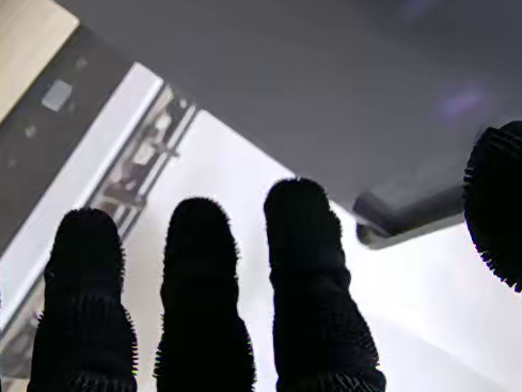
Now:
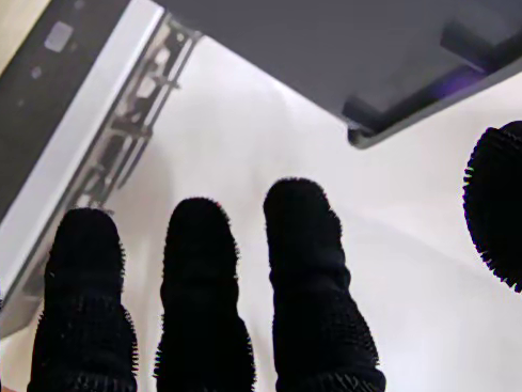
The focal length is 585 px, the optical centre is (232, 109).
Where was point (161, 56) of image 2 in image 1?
[162, 122]
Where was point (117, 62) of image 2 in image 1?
[117, 124]
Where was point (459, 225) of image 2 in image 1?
[468, 323]
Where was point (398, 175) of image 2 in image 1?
[404, 263]
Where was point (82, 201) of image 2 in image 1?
hidden
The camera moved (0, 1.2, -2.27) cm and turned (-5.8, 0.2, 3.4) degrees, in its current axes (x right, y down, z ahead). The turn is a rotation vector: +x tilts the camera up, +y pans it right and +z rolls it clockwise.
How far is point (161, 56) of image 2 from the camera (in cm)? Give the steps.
Match in image 1: (162, 122)
Lens distortion: small
With the camera's turn undone = (162, 122) rotated by (5.8, -0.2, -3.4) degrees = (159, 67)
Parallax in y = 67 − 56 = 11 px
Pixels from centre = 67 − 109 = -42 px
Depth = (focal length × move down − pixels from centre × move ahead) / parallax = (585 × 1.2 − (-42) × (-2.27)) / 11 = (702 − 95.34) / 11 = 606.66 / 11 = 55.2 cm
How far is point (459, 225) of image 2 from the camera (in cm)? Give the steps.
Match in image 1: (468, 323)
Lens distortion: small
With the camera's turn undone = (468, 323) rotated by (5.8, -0.2, -3.4) degrees = (469, 244)
Parallax in y = 244 − 225 = 19 px
Pixels from centre = 244 − 109 = 135 px
Depth = (focal length × move down − pixels from centre × move ahead) / parallax = (585 × 1.2 − 135 × (-2.27)) / 19 = (702 − (-306.45)) / 19 = 1008.45 / 19 = 53.1 cm
